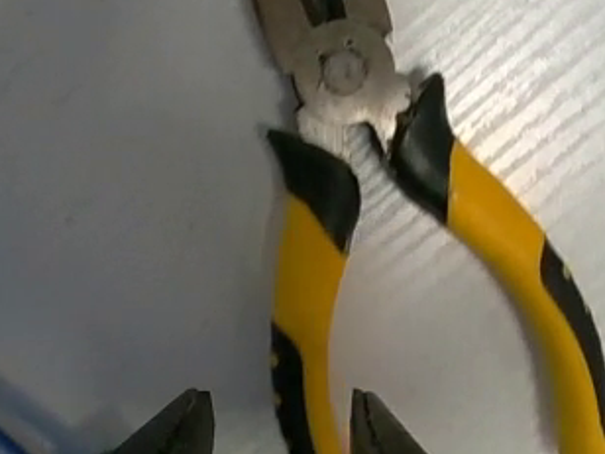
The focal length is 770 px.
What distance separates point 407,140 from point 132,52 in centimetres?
5.7

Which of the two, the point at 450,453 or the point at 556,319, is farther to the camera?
the point at 450,453

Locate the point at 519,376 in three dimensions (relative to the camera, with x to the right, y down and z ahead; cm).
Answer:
(5.0, 3.5, 17.5)

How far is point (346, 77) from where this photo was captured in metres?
0.150

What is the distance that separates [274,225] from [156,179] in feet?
0.086

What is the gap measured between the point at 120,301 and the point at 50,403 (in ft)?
0.100

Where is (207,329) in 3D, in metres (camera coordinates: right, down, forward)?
(-0.021, 0.023, 0.170)

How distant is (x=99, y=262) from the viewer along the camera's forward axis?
0.166 metres

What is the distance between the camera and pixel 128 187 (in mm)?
163

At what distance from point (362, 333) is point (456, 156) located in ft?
0.147

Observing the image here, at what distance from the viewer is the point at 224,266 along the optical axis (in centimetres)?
16.7

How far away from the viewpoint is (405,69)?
6.25 inches

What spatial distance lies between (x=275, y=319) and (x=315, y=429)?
0.084 feet

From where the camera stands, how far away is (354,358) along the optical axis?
0.172 metres

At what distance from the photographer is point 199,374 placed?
0.172 meters

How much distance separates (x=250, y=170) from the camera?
16.2 centimetres

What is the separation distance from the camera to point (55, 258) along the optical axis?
16.6 cm

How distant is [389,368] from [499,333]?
2.6 centimetres

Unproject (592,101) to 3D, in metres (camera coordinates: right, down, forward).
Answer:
(0.060, -0.026, 0.161)
